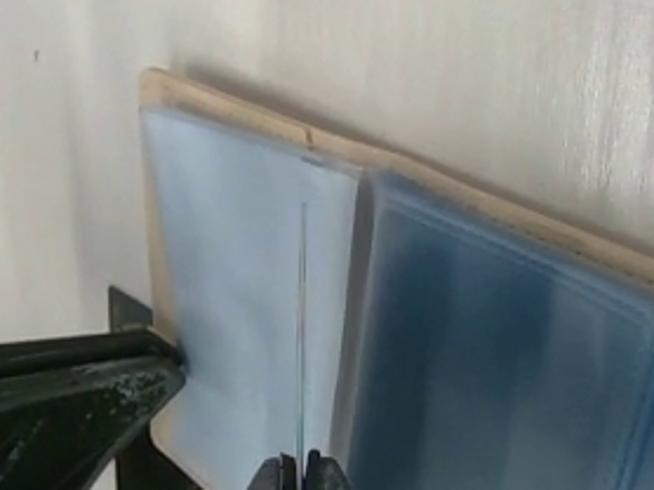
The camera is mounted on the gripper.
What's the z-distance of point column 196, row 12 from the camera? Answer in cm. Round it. Roughly 21 cm
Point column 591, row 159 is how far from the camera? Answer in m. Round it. Roughly 0.14 m
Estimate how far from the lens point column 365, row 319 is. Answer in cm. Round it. Roughly 17 cm
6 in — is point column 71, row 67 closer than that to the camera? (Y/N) N
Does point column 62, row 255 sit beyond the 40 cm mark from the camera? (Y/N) N
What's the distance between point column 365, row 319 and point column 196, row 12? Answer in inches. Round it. Roughly 3 in
